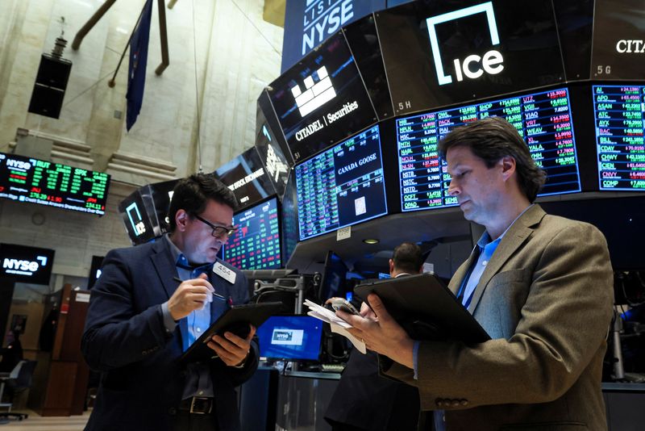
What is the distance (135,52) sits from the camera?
9414 millimetres

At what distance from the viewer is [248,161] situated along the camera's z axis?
7406 mm

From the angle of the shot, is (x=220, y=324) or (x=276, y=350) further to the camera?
(x=276, y=350)

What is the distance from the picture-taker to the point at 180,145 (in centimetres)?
1251

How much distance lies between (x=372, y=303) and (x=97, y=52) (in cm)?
1256

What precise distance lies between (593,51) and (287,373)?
3.29 m

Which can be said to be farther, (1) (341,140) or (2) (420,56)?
(1) (341,140)

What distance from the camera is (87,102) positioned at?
1161 centimetres

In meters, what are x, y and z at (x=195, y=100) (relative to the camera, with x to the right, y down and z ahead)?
(-3.31, -2.99, 12.98)

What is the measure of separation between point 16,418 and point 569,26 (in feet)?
30.8

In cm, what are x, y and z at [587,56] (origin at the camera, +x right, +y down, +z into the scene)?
(191, -115, 360)

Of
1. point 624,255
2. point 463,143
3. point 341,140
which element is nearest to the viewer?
point 463,143

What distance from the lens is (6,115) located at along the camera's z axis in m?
10.7

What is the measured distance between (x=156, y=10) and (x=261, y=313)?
13.0 meters

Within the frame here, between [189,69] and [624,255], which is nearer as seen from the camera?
[624,255]

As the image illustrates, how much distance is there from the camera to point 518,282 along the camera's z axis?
1.40 metres

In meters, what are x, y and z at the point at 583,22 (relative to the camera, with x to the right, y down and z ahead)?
(1.87, -1.38, 3.57)

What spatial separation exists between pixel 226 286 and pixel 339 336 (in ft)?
6.78

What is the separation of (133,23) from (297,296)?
34.8 ft

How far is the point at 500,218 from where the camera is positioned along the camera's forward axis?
171cm

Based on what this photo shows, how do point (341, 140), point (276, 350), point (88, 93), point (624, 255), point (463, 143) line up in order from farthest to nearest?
point (88, 93) → point (341, 140) → point (276, 350) → point (624, 255) → point (463, 143)

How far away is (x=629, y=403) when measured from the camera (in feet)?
8.18

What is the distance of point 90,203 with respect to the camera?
10594 millimetres
